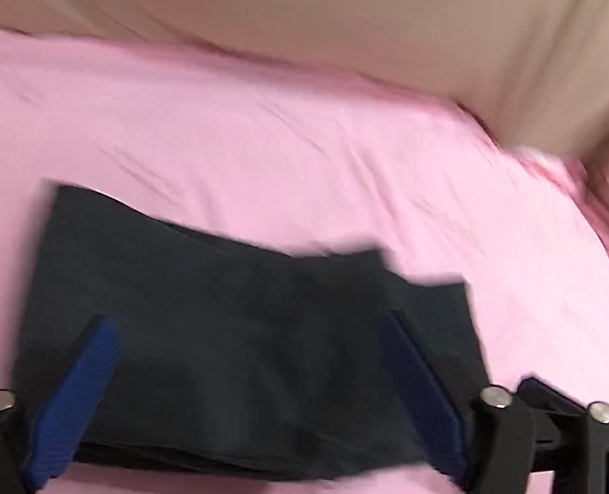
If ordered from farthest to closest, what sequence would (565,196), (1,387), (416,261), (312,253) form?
(565,196)
(416,261)
(312,253)
(1,387)

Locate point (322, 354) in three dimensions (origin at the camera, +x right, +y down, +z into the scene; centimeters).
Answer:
(1.4, 7.6, 28.2)

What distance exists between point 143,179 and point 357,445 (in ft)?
0.955

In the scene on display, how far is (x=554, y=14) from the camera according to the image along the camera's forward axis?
1.409 feet

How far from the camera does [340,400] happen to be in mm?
264

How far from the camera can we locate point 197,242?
0.312m

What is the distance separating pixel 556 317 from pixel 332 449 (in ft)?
1.151

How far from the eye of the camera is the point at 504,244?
49.0cm

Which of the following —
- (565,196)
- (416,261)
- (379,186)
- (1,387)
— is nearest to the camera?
(1,387)

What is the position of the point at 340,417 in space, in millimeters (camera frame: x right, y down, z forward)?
(26, 114, 257)

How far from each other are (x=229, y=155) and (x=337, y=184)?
12.2 centimetres

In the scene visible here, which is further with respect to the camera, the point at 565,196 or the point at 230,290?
the point at 565,196

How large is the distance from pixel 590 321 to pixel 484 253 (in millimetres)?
205

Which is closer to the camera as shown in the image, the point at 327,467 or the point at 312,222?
the point at 327,467

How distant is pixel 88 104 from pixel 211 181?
183mm

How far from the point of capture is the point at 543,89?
534mm

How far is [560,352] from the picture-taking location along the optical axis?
397 millimetres

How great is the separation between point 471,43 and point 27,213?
553mm

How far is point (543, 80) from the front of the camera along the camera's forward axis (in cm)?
52.2

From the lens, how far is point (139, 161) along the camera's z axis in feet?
1.219

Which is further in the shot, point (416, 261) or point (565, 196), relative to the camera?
point (565, 196)

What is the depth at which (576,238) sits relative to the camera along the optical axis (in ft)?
1.895

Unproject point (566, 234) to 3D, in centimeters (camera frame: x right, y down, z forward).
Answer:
(43.0, -0.8, 57.1)
